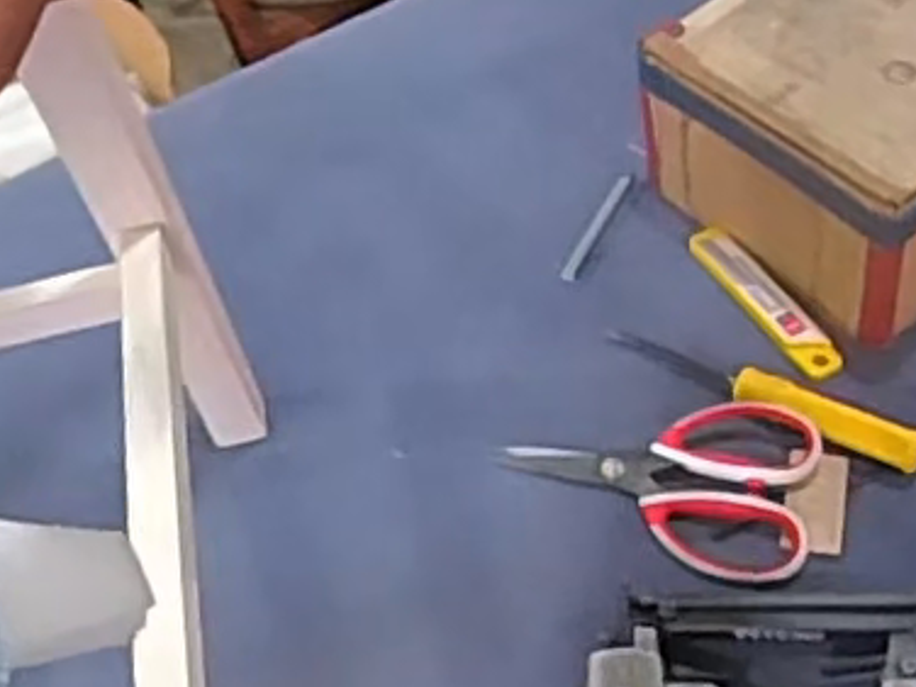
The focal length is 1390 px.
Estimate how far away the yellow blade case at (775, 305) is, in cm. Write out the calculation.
Edge pixels: (695, 231), (835, 376)
True span ~ 12.8 cm
Span in the image = sqrt((835 - 695)**2 + (376 - 231)**2) = 202 px
Distance from the camera = focal length * true span / span in the image = 1390 * 12.8 / 202 = 88.1 cm
